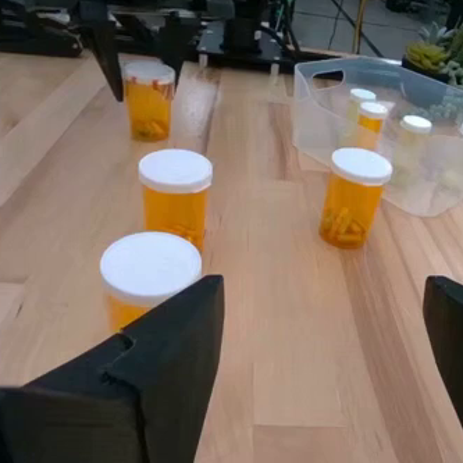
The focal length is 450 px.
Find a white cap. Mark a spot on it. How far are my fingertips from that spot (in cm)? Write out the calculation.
Where the fingertips would meet: pixel (333, 292), depth ≈ 10.9 cm
White cap: pixel (174, 168), depth ≈ 28.9 cm
Ahead = object depth − fingertip depth = 28.9 − 10.9 = 18.0 cm
Right of the fingertips ≈ -8.4 cm
Down from the fingertips ≈ -4.8 cm
Total distance = √(ahead² + right² + down²) = √(18.0² + (-8.4)² + (-4.8)²) = 20.4 cm
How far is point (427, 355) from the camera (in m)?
0.28
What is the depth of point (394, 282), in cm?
33.1
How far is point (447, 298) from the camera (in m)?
0.09
